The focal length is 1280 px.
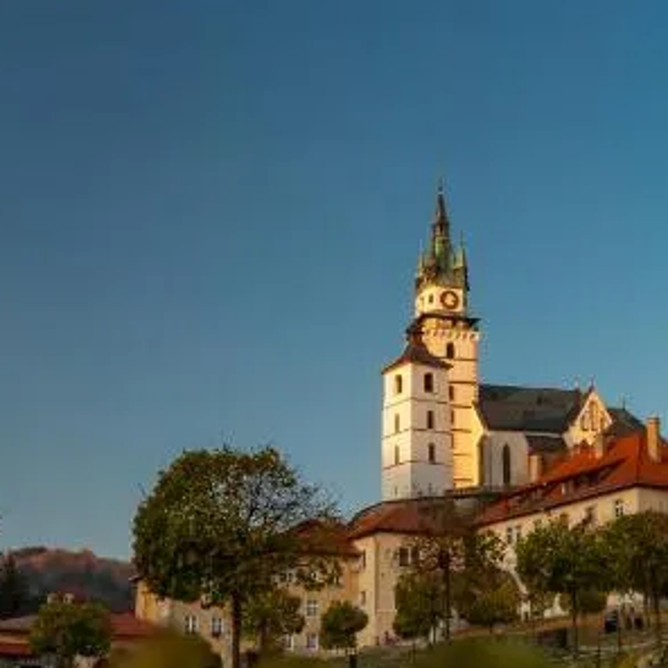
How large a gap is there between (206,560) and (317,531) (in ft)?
12.8

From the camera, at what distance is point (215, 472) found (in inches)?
1664

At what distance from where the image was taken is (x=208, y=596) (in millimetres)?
43394

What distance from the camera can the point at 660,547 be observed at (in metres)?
56.6

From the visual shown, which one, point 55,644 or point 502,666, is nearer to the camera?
point 502,666

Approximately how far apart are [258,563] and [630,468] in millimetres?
42721

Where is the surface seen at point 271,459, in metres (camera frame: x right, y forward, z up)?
(-2.03, 42.17, -4.07)

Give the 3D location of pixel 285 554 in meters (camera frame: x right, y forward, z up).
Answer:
(-1.56, 41.75, -7.06)

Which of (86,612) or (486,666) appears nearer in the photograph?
(486,666)

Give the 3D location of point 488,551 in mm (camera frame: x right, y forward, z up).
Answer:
(8763, 73419, -12295)

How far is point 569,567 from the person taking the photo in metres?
56.4

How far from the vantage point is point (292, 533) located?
42535 mm

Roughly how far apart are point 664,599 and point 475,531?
16316 mm

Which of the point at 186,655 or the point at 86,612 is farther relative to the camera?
the point at 86,612

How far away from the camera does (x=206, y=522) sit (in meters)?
41.6

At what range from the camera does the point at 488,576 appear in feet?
230

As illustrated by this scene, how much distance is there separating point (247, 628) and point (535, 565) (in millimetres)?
13318

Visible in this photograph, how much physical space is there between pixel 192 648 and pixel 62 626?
2259 inches

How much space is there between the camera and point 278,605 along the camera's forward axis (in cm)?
5225

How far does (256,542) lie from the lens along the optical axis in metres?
41.6

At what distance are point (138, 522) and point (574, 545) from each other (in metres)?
21.7
